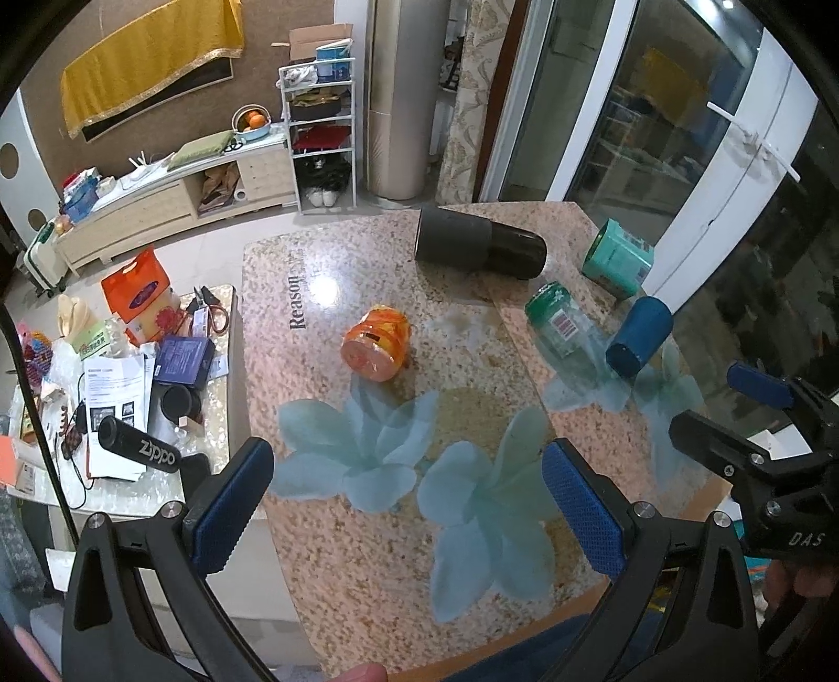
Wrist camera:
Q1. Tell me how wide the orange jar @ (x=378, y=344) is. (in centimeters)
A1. 8.1 cm

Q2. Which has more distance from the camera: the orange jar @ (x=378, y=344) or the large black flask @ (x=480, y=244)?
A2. the large black flask

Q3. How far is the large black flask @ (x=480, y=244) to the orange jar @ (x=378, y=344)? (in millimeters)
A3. 193 mm

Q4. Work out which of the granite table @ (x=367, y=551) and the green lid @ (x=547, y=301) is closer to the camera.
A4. the granite table

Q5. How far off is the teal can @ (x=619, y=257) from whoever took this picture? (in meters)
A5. 0.393 m

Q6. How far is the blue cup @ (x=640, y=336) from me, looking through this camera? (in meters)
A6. 0.351 m

